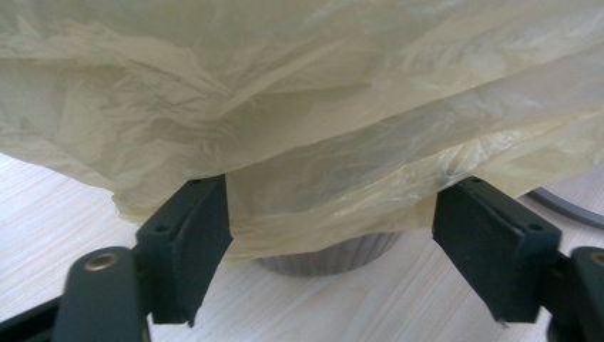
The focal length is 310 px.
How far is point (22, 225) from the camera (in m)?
0.250
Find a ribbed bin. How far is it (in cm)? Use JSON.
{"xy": [309, 264], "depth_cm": 21.0}
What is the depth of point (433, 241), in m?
0.236
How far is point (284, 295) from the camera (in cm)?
21.6
